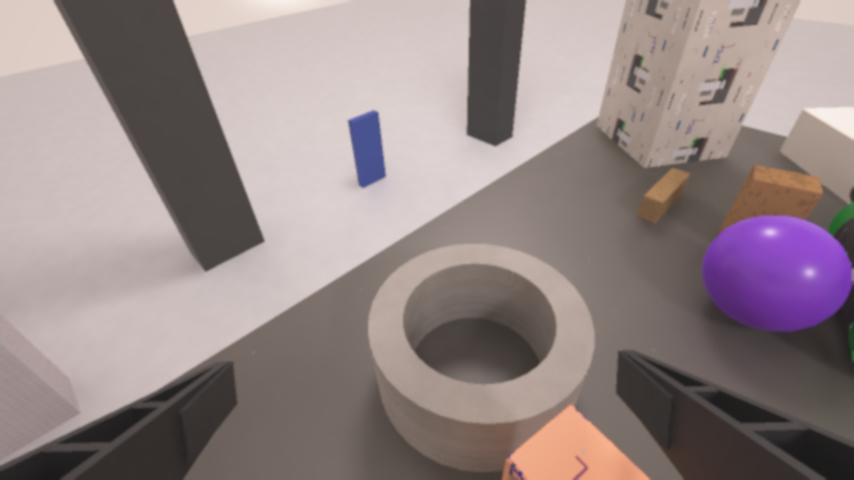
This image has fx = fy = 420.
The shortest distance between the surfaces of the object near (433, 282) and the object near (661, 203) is 14 cm.
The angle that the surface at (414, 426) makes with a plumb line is 0 degrees.
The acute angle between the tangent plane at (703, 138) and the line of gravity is 0 degrees.
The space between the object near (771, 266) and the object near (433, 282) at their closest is 9 cm.
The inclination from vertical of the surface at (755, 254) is 42 degrees.
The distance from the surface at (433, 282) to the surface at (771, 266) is 18 cm.
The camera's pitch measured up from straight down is 50 degrees.
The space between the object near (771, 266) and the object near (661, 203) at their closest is 6 cm.
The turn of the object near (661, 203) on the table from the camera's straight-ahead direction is 47 degrees.
